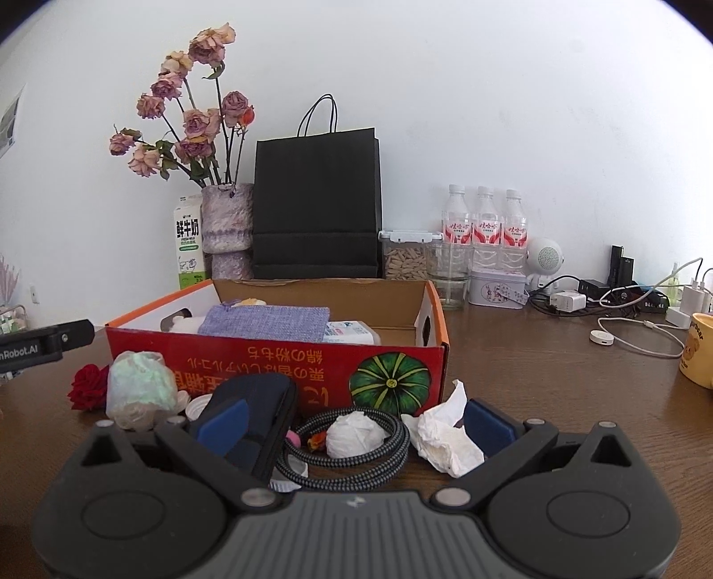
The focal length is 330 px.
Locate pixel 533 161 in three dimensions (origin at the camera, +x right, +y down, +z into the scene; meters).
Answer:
(0.393, -0.358, 0.601)

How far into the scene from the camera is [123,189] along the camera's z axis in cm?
79.8

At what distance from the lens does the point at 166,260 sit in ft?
2.755

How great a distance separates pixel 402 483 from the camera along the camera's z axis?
0.639 ft

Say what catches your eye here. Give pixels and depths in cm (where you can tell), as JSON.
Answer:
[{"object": "dark case", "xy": [259, 410], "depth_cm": 19.8}, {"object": "box", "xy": [276, 356], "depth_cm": 24.4}, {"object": "plastic bag", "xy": [138, 388], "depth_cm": 20.4}, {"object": "white cable", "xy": [642, 341]}, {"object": "purple pouch", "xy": [265, 322], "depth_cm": 31.5}, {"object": "coiled cable", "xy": [383, 450]}]

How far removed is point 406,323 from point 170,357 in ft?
1.018

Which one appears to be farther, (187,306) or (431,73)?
(431,73)

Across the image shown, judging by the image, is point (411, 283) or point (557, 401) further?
point (411, 283)

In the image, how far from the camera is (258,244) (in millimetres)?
649

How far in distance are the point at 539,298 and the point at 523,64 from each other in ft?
1.838

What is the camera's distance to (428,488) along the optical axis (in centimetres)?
18.9

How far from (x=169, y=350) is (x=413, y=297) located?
0.312 m

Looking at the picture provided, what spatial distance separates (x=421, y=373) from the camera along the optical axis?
9.16 inches

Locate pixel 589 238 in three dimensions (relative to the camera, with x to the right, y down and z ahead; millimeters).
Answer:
(548, -197, 625)

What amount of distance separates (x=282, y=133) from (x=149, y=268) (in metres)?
0.565

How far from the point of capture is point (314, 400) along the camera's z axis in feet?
0.832

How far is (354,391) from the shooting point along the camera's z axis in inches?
9.65

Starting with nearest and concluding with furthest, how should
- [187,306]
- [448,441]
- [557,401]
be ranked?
[448,441], [557,401], [187,306]
